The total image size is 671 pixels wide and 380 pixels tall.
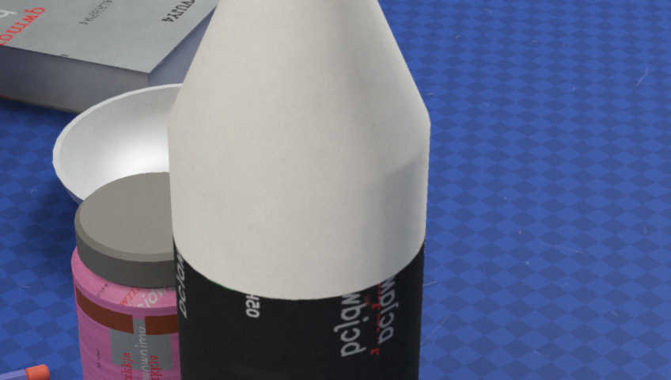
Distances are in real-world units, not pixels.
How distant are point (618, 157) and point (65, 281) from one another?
0.29 metres

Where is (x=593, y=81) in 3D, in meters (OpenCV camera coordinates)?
(0.142, -0.060, 0.863)

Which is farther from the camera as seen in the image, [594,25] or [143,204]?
[594,25]

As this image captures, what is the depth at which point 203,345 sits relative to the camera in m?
0.46

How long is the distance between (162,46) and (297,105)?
1.372 feet

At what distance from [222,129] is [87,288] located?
0.16 metres

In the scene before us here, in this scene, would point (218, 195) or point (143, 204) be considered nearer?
point (218, 195)

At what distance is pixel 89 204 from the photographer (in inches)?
22.54

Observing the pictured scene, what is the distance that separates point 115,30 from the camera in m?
0.84

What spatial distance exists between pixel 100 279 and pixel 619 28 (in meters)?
0.46

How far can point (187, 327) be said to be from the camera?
1.538 ft

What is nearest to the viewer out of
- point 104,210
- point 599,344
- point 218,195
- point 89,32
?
point 218,195

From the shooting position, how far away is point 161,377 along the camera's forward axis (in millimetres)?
570

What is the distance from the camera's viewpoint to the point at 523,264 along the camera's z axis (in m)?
0.71

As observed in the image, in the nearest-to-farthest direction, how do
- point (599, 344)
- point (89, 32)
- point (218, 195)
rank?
1. point (218, 195)
2. point (599, 344)
3. point (89, 32)

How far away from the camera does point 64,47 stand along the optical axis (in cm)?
82.1

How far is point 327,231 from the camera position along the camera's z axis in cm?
42.8

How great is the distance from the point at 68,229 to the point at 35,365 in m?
0.10

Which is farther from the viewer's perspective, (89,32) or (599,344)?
(89,32)

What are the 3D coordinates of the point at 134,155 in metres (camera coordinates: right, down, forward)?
(-0.100, -0.017, 0.774)

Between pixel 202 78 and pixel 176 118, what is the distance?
0.69 inches

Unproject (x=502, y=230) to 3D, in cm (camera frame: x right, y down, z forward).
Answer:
(7.9, 1.9, 73.8)

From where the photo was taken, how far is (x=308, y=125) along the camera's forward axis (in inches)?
16.41
